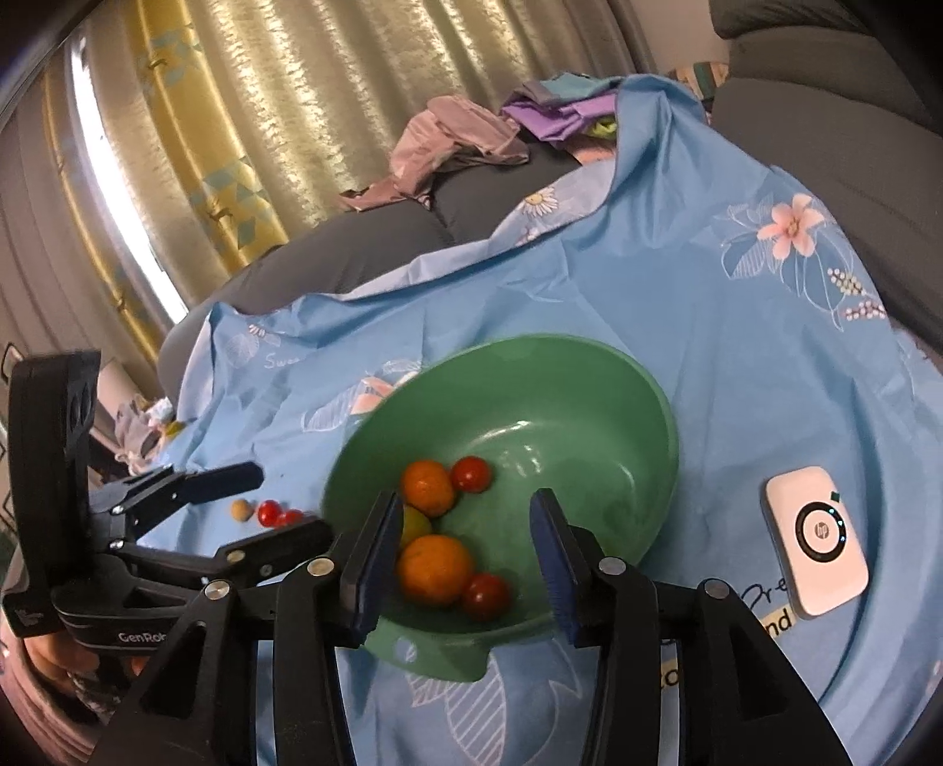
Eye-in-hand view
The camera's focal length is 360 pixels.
Between the green bowl and the small orange fruit at pixel (x=434, y=567), the lens is nearest to the small orange fruit.
The physical width of the red tomato at pixel (x=470, y=474) comes out to 0.03 meters.
